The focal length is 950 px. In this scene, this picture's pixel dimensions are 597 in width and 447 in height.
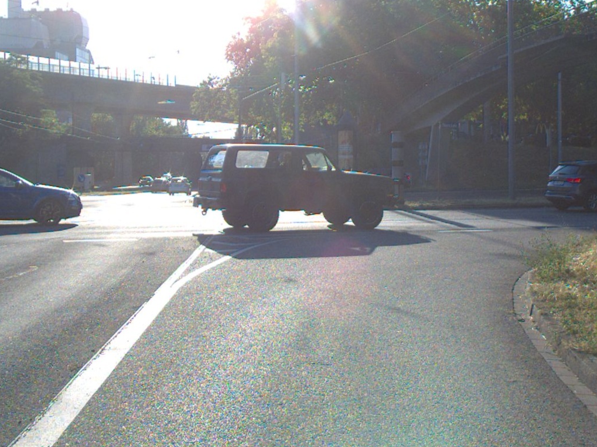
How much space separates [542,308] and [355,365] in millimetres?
3170

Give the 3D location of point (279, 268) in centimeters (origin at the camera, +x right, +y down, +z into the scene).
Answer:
(-29, 64, 1426)

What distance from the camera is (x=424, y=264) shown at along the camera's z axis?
1508 centimetres

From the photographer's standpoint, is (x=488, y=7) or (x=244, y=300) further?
(x=488, y=7)

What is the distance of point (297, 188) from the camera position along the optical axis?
22.0 meters

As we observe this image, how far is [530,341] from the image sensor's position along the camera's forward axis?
8.59 metres

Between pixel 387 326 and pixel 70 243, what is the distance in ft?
35.6

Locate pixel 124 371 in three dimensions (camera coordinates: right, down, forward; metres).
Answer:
(-1.30, 1.06, 7.18)

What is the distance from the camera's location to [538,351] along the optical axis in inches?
318

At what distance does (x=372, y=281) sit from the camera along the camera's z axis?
1270cm

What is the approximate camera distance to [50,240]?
1931 cm

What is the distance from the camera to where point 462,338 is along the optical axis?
8.65 meters

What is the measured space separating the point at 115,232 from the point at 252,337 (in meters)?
13.4

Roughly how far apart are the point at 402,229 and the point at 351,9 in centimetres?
5650

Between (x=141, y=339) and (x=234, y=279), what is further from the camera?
(x=234, y=279)

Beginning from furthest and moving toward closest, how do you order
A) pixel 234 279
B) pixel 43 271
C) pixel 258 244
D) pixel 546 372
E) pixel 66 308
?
pixel 258 244 → pixel 43 271 → pixel 234 279 → pixel 66 308 → pixel 546 372

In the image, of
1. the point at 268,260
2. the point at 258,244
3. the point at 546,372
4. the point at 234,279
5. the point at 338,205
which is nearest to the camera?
the point at 546,372

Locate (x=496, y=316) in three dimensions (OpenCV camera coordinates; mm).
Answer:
(2082, 932, 9987)

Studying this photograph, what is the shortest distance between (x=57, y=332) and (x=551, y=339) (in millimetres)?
4543

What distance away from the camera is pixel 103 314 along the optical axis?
9.77 meters

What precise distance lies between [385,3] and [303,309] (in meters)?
68.6

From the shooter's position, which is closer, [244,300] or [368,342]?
[368,342]

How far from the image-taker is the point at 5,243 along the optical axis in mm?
18610
